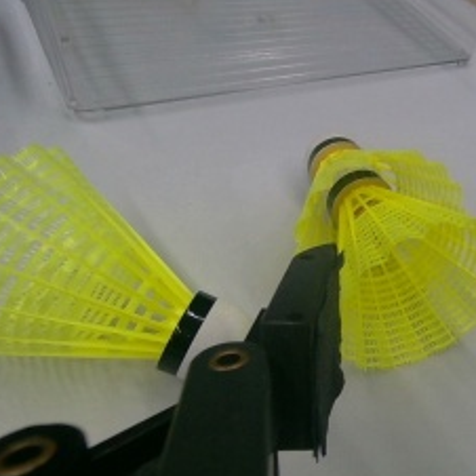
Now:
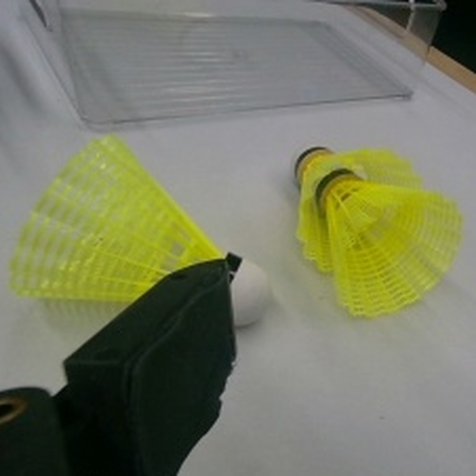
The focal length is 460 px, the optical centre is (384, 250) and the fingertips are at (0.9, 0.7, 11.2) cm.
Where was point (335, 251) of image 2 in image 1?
[346, 276]
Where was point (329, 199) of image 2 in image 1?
[342, 209]
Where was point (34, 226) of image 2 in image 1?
out of view
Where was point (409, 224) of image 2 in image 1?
[445, 244]
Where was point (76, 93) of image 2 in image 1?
[60, 76]
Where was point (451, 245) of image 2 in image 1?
out of view
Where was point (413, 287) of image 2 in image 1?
[447, 327]
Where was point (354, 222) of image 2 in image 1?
[381, 233]
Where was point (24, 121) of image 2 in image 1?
[6, 110]
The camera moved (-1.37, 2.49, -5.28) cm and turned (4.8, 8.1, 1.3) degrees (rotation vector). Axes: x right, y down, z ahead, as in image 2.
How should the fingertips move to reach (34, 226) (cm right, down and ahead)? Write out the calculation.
In image 1: out of view, so can't triangulate
Depth by eye ≈ 13.9 cm
Right of the camera = (x − centre x) × depth ÷ focal length = (34 − 384) × 13.9 ÷ 460 = -10.6 cm
Down from the camera = (y − centre y) × depth ÷ focal length = (226 − 250) × 13.9 ÷ 460 = -0.7 cm
From the fingertips = (right, down, depth) − fingertips = (-10.6, -0.7, 13.9) − (0.9, 0.7, 11.2) = (-11.5, -1.4, 2.7) cm
Between the fingers? no
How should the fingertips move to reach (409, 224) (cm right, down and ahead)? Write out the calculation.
In image 1: (445, 244)
Lens distortion: small
Corrected for the turn = (445, 244) rotated by (-4.8, -8.1, -1.3) degrees = (380, 282)
Disparity in y = 282 − 224 = 58 px
Pixels from centre = 282 − 250 = 32 px
Depth = (focal length × move down − pixels from centre × move ahead) ÷ disparity = (460 × 2.49 − 32 × (-5.28)) ÷ 58 = (1145.4 − (-168.96)) ÷ 58 = 1314.36 ÷ 58 = 22.7 cm
Right of the camera = (x − centre x) × depth ÷ focal length = (409 − 384) × 22.7 ÷ 460 = 1.2 cm
Down from the camera = (y − centre y) × depth ÷ focal length = (224 − 250) × 22.7 ÷ 460 = -1.3 cm
From the fingertips = (right, down, depth) − fingertips = (1.2, -1.3, 22.7) − (0.9, 0.7, 11.2) = (0.3, -2.0, 11.5) cm
Between the fingers? no
